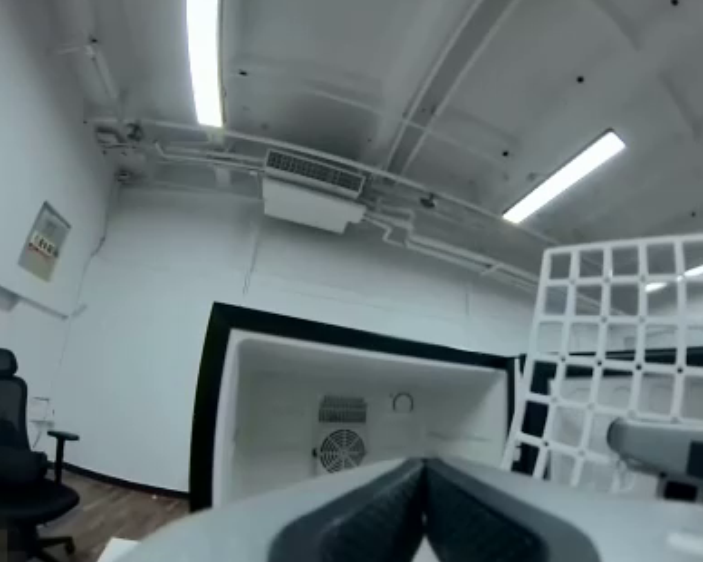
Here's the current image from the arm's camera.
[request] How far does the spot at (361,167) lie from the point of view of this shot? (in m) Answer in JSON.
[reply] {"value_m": 2.32}
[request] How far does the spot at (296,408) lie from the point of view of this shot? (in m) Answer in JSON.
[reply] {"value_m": 0.43}
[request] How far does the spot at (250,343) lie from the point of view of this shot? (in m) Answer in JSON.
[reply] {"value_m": 0.26}
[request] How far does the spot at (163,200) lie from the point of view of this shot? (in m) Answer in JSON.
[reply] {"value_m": 2.84}
